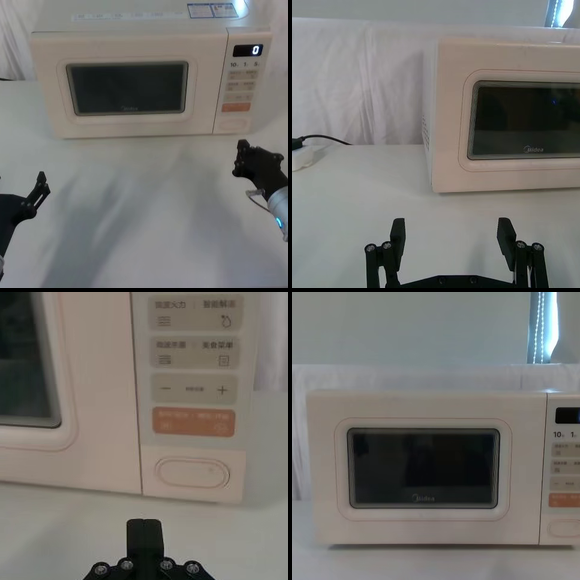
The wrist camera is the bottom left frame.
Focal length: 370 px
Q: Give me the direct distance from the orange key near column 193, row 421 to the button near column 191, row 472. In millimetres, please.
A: Approximately 46 mm
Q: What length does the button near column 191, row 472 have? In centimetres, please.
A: Approximately 5.7 cm
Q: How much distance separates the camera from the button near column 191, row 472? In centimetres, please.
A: Approximately 28.9 cm
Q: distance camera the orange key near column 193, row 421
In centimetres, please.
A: Approximately 26.8 cm
